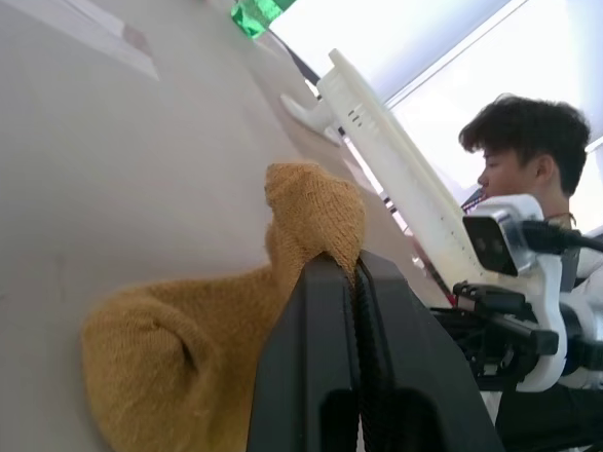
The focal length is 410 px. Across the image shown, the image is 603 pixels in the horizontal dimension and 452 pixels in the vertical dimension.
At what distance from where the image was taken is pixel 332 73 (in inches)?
19.24

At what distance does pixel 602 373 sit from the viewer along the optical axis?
0.235 meters

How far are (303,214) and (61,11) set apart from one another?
0.810ft

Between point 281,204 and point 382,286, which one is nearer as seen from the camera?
point 382,286

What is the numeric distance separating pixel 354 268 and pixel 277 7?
0.632m

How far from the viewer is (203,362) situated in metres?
0.128

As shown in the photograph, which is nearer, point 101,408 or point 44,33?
point 101,408

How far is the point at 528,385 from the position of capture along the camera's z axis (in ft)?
0.761

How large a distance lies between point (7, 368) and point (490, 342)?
8.73 inches

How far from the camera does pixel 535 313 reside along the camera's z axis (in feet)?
0.751

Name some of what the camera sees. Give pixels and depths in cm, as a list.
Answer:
- person [522, 157]: 82.0 cm

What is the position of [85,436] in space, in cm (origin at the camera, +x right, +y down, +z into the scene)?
(-6.1, 6.0, 11.4)

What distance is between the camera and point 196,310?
13.5 cm

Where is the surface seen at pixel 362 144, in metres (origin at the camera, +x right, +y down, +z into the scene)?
(0.069, -0.093, 0.465)

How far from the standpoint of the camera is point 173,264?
18.8 centimetres

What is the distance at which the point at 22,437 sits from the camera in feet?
0.340

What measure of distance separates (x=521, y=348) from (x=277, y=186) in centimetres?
18.2
